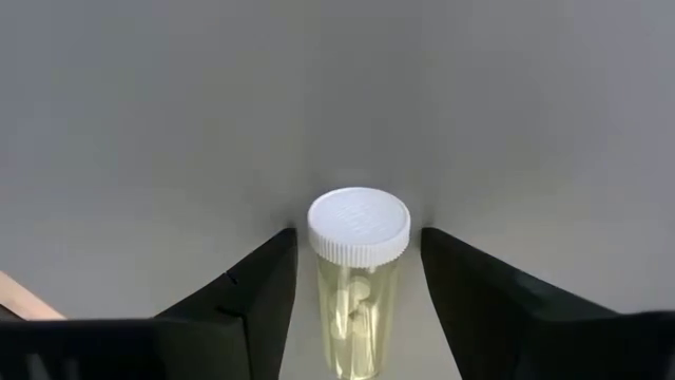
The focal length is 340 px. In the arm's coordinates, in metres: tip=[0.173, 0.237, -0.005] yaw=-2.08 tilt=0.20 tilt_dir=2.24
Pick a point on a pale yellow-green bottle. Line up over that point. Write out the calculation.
Pale yellow-green bottle: at (357, 215)
Going straight down, the gripper lands at: (367, 247)
Gap right in the picture ≈ -0.005 m
Gap up in the picture ≈ 0.020 m
Picture right, in the arm's axes = (cos(yaw), sin(yaw)) = (cos(-2.08), sin(-2.08)) = (-0.487, -0.873)
Picture up, in the arm's axes = (-sin(yaw), cos(yaw)) = (0.873, -0.487)
Move = gap right × picture right + gap up × picture up = -0.005 × (-0.487, -0.873) + 0.020 × (0.873, -0.487) = (0.020, -0.005) m
Target = tip + move = (0.173, 0.237) + (0.020, -0.005) = (0.193, 0.232) m
Distance to move = √(0.020² + (-0.005)²) = 0.021 m
Lined up before the move (within 0.02 m)? 0.021 ≥ 0.02, so no
